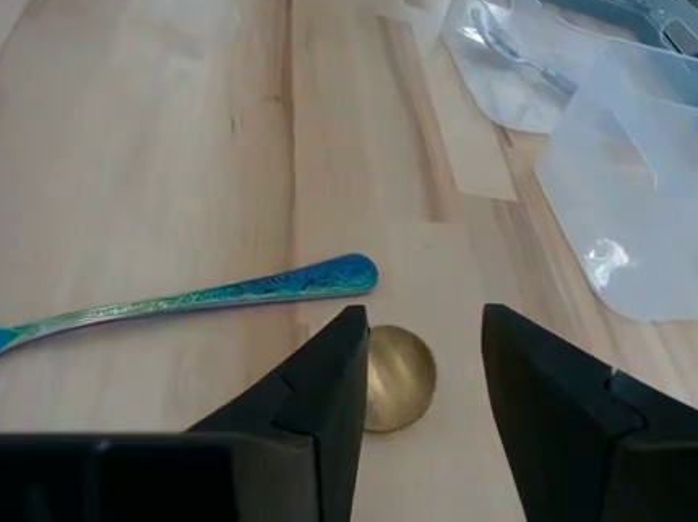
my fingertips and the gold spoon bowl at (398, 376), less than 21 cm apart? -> Yes.
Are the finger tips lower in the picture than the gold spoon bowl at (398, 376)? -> No.
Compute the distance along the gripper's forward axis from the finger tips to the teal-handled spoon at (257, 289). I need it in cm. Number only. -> 9.3
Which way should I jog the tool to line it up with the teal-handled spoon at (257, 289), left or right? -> left
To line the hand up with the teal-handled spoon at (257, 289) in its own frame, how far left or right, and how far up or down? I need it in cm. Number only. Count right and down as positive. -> -6.1, 4.0
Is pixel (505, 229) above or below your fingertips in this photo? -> Above.
